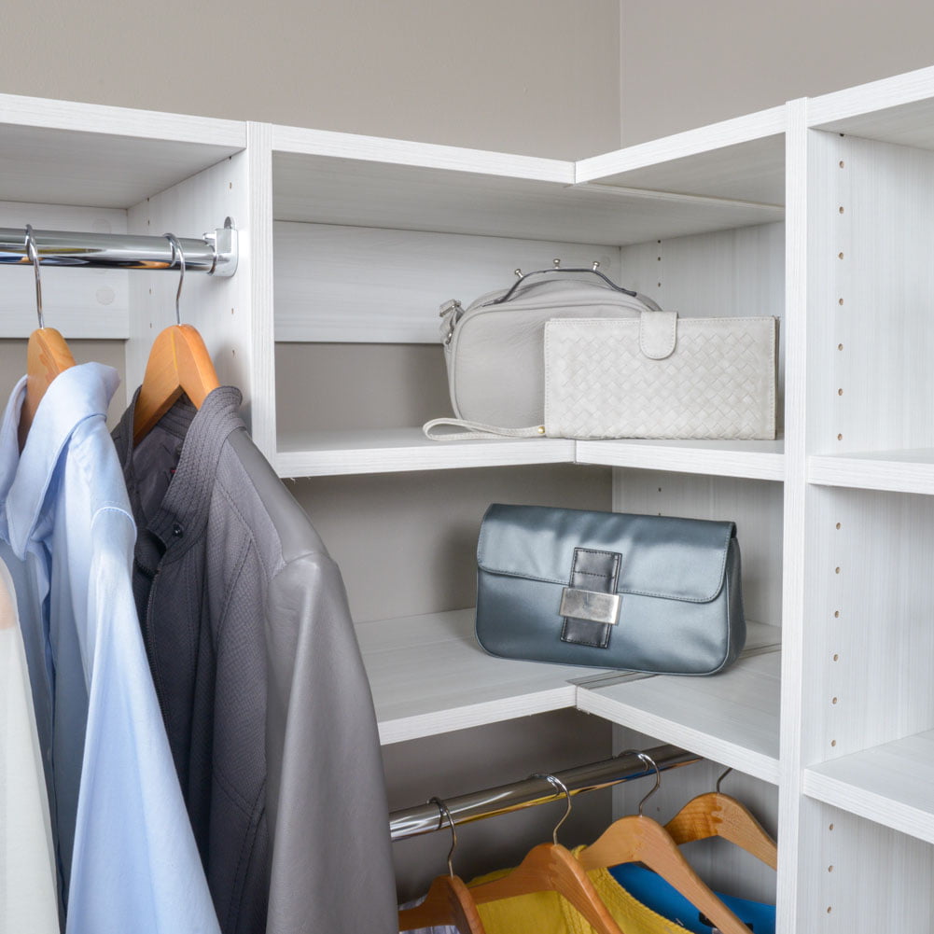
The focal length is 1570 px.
Operator: Checking: how far is the white corner shelf seen at (515, 453) from the chrome hanging rod seen at (533, 792)? A rough figure will do.
Robot: About 0.3 m apart.
Operator: What's the camera depth reading for the white corner shelf seen at (515, 453)? A rough figure will do.
Robot: Approximately 1.5 m.
Operator: Which lies at the greater depth: the surface at (251, 530) or the blue-gray leather handbag seen at (609, 590)?
Robot: I think the blue-gray leather handbag seen at (609, 590).
Operator: Please compute the straight-line distance between the surface at (313, 385) and the blue-gray leather handbag seen at (609, 590). A rough figure will do.
Robot: About 0.4 m.
Operator: I want to know how far the chrome hanging rod seen at (533, 792) is from the camera. A rough figure will do.
Robot: Somewhere near 1.6 m.
Operator: Check: the surface at (536, 484) nearer than 0.96 m to camera? True or false?
Robot: False.
Operator: The surface at (686, 107) — depth? A rough figure will do.
Robot: Approximately 1.9 m.
Operator: Need depth of the surface at (313, 385) from the camera. A rough figure will do.
Robot: 1.8 m, roughly.
